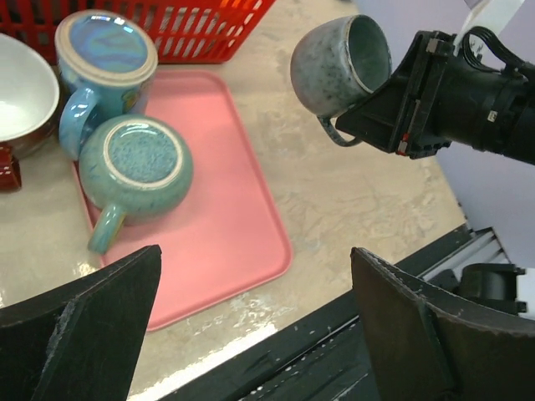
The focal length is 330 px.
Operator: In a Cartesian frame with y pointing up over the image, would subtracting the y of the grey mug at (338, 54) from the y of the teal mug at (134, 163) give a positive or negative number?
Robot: negative
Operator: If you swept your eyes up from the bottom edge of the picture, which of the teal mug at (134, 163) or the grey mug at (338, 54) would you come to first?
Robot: the teal mug
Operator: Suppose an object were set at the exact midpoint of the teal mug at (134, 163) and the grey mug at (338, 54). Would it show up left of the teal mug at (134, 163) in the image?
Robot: no
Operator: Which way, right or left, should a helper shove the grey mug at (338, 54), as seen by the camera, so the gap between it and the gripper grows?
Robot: right
